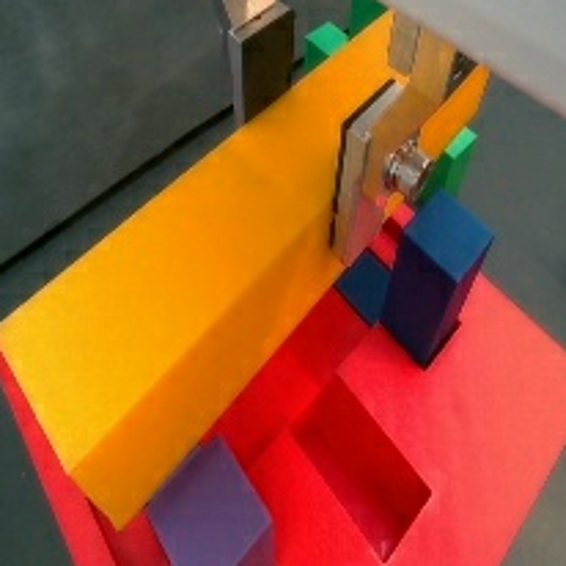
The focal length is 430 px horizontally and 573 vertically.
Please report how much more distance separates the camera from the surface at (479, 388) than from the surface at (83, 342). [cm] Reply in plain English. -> The surface at (479, 388) is 12.2 cm farther back.
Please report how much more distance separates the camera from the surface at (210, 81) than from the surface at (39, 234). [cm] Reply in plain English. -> The surface at (210, 81) is 6.0 cm farther back.
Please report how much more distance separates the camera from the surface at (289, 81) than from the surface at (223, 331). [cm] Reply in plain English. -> The surface at (289, 81) is 3.8 cm farther back.
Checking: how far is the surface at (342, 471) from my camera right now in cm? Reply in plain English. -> About 24.8 cm from the camera.
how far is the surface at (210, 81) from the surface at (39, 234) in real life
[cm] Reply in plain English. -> It comes to 17.3 cm.
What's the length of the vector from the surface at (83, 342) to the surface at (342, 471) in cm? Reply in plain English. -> It comes to 18.4 cm.
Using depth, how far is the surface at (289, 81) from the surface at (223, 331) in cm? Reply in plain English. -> They're about 7.3 cm apart.
